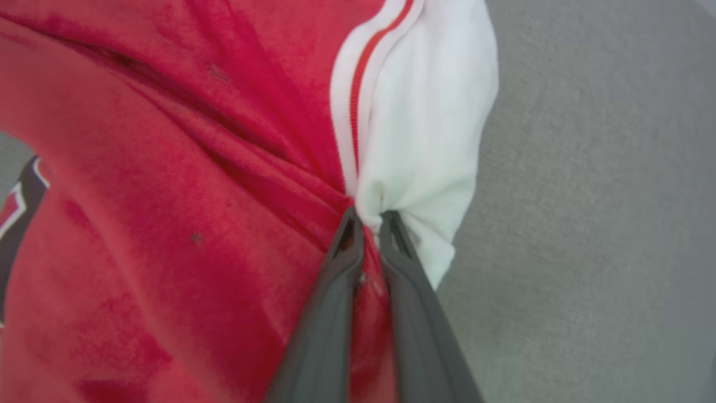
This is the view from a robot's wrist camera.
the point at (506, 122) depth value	153 mm.
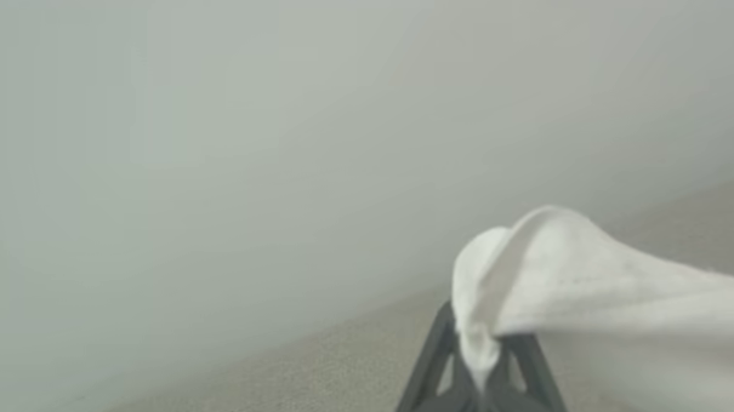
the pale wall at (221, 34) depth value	536 mm.
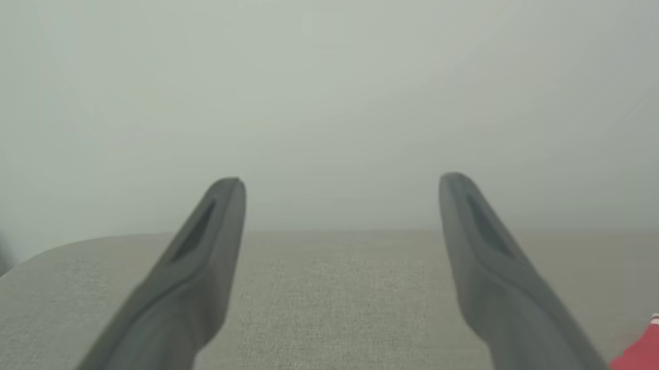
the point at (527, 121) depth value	629 mm.
